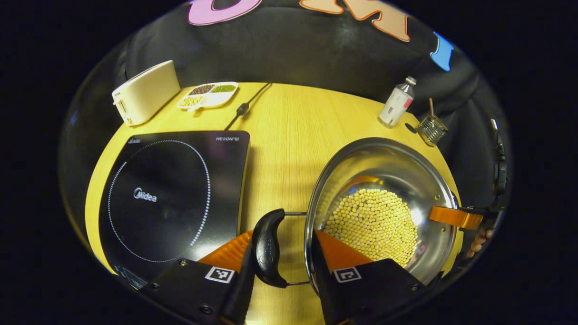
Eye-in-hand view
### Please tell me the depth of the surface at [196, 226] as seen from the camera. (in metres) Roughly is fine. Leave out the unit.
0.12

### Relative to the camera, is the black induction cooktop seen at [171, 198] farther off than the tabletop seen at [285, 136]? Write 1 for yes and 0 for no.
0

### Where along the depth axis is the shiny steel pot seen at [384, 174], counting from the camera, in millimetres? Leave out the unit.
198

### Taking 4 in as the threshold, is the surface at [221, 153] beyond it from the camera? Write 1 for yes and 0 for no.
1

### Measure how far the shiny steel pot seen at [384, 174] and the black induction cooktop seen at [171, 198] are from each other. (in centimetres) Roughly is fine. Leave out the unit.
29

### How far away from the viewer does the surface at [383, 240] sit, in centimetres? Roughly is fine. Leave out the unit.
16

